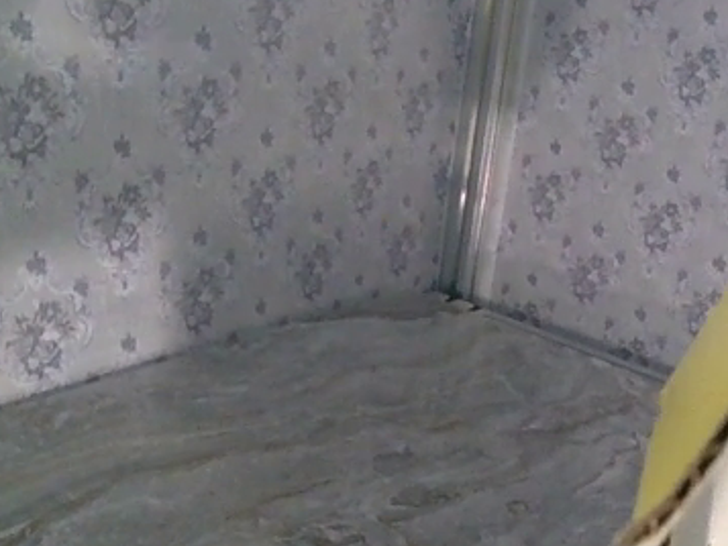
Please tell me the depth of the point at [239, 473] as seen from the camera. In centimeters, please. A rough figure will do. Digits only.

44

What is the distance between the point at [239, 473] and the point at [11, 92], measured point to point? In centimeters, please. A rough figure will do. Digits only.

24

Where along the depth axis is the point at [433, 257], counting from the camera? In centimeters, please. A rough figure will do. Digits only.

81

